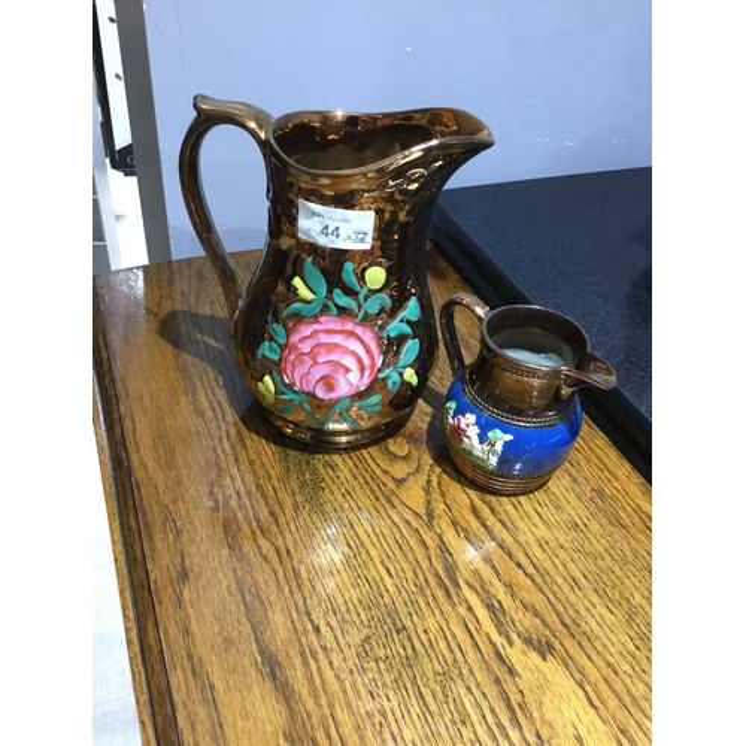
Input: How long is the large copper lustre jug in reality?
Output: around 17.8 cm
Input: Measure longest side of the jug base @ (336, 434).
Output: It measures roughly 7.5 cm.
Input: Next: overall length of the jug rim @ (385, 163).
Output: Roughly 11.9 cm at its longest.
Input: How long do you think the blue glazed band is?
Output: It's about 6.9 cm long.
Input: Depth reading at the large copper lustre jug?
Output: The depth is 60.7 cm.
